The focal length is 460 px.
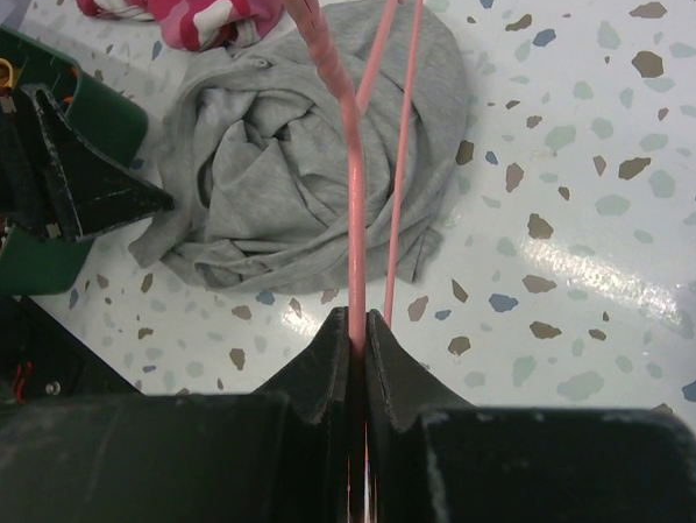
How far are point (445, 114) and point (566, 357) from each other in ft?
0.588

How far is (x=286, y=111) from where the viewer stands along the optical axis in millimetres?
340

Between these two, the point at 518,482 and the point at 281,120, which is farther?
the point at 281,120

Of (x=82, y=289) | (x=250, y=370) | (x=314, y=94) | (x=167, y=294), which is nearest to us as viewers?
(x=314, y=94)

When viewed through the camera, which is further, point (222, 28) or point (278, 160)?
point (222, 28)

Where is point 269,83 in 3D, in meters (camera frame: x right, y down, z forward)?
(-0.056, -0.128, 0.330)

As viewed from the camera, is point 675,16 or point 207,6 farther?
point 207,6

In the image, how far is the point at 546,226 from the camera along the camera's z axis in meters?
0.305

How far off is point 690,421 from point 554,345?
0.084 meters

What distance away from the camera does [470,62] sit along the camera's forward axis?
1.123ft

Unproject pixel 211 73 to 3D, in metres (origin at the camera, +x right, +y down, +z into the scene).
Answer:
(-0.098, -0.134, 0.329)

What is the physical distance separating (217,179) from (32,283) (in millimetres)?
247

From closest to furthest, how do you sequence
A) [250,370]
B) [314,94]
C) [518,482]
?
[518,482] → [314,94] → [250,370]

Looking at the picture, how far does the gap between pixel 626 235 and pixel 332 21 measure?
257mm

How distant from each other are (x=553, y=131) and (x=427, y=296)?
0.474 feet

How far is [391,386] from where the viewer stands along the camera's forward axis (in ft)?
0.269

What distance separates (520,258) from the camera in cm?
30.9

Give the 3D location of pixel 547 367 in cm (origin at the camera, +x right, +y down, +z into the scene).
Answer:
(13.0, 6.9, 29.3)

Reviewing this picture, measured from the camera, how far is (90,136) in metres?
0.419

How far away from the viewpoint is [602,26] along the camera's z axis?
0.307 metres

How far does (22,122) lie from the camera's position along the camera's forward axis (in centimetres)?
28.5

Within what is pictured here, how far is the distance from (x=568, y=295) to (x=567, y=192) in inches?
2.71

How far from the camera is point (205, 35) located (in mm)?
398
